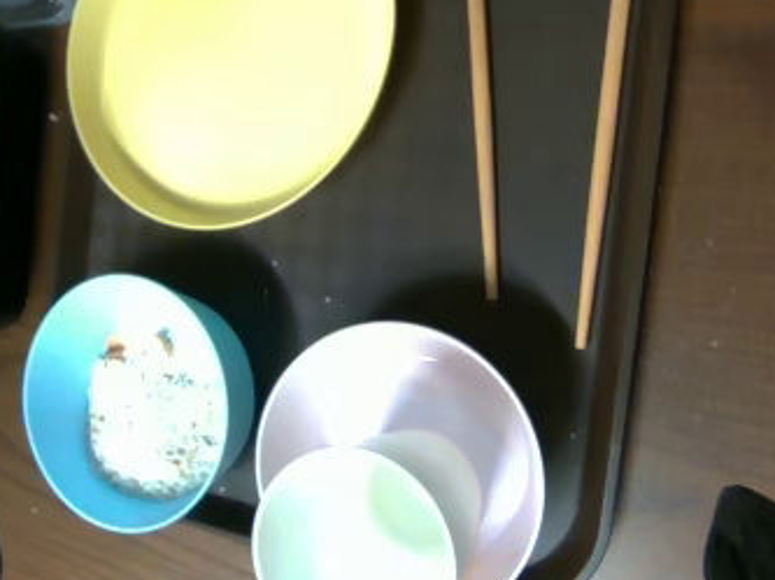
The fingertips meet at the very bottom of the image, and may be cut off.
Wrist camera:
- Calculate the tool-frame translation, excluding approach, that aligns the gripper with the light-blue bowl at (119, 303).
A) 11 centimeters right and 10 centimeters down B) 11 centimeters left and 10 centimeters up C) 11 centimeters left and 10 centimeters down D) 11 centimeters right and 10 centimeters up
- C) 11 centimeters left and 10 centimeters down
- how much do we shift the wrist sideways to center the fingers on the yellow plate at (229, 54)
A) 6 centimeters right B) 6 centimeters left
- B) 6 centimeters left
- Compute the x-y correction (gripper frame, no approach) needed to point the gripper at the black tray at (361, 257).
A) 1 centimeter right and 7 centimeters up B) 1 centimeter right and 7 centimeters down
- B) 1 centimeter right and 7 centimeters down
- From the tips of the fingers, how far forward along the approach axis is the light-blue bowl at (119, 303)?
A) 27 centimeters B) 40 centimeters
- A) 27 centimeters
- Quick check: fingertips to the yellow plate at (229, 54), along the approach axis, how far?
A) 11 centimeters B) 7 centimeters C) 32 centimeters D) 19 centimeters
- C) 32 centimeters
